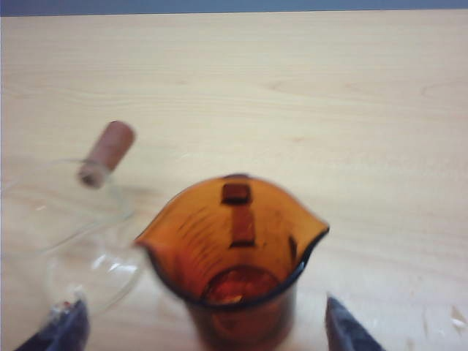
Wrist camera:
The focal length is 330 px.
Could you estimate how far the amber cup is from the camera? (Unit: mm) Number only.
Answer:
166
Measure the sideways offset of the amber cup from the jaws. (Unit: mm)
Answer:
right: 4
